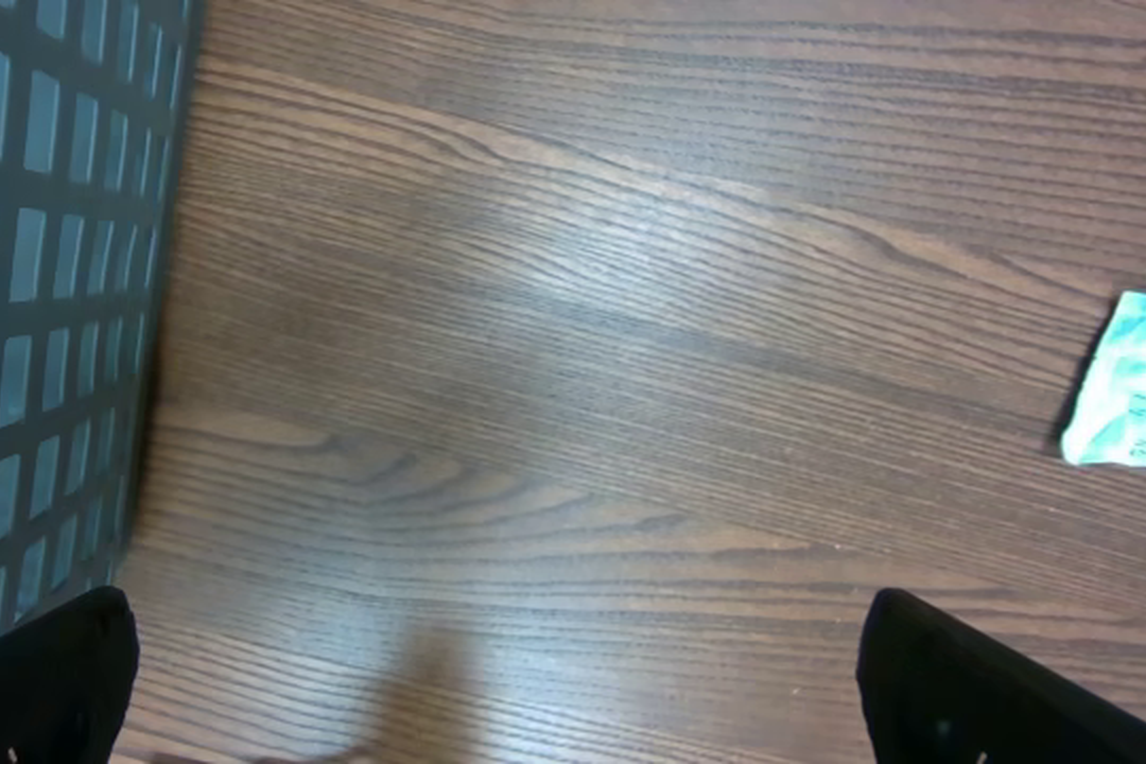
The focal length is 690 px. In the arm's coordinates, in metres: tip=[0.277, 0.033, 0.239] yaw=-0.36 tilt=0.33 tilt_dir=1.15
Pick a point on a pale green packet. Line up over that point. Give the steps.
Pale green packet: pixel (1113, 433)
Spot straight below the gripper: (475, 388)
Error right in the picture ≈ 0.325 m
Error up in the picture ≈ -0.021 m
Picture right, in the arm's axes = (cos(yaw), sin(yaw)) = (cos(-0.36), sin(-0.36)) = (0.936, -0.352)
Picture up, in the arm's axes = (-sin(yaw), cos(yaw)) = (0.352, 0.936)
Move = error right × picture right + error up × picture up = 0.325 × (0.936, -0.352) + (-0.021) × (0.352, 0.936) = (0.297, -0.134) m
New position = tip + move = (0.277, 0.033) + (0.297, -0.134) = (0.574, -0.101) m
Length of the move = √(0.297² + (-0.134)²) = 0.326 m
Lined up to begin with (within 0.02 m)? 0.326 ≥ 0.02, so no
